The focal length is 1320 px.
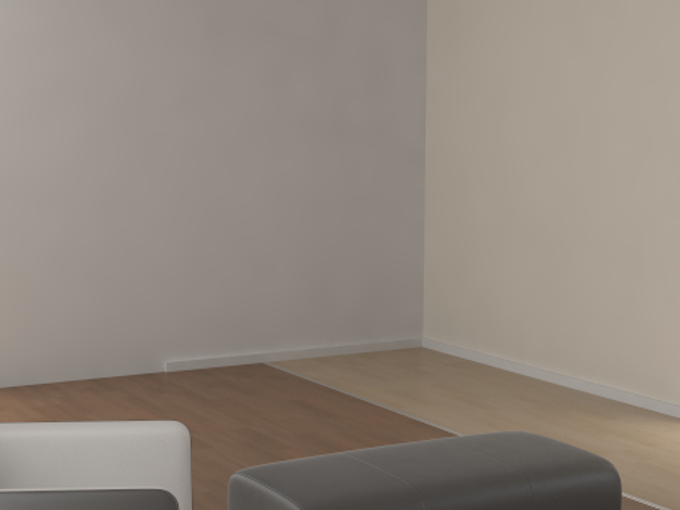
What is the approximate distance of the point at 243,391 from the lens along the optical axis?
755 centimetres

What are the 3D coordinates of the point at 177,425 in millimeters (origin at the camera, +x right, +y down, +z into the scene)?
(-484, 510, 3906)

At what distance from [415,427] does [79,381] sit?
89.7 inches

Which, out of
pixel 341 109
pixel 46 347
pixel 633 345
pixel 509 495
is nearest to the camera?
pixel 509 495

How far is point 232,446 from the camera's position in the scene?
6267 millimetres

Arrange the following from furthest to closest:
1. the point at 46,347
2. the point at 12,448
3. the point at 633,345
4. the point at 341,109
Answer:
1. the point at 341,109
2. the point at 46,347
3. the point at 633,345
4. the point at 12,448

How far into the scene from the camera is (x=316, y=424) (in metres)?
6.73

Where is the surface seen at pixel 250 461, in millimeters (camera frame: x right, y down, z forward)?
(-410, 948, 5994)

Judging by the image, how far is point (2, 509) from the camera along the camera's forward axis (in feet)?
10.4

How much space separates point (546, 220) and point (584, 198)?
36 cm

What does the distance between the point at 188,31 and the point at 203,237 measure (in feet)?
4.05

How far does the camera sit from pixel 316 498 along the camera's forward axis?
13.9 ft

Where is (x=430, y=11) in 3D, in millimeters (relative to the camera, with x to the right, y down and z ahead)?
(594, -1590, 8807)

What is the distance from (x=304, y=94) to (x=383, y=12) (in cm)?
78

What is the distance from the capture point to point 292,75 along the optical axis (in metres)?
8.40

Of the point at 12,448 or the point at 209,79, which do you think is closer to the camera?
the point at 12,448

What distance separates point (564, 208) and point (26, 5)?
3.27 metres

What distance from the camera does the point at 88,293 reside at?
310 inches

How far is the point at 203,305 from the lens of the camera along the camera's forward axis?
325 inches

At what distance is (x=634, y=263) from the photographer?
7.17 metres

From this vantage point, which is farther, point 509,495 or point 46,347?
point 46,347

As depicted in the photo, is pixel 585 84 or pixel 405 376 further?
pixel 405 376

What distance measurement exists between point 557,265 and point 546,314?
1.03ft
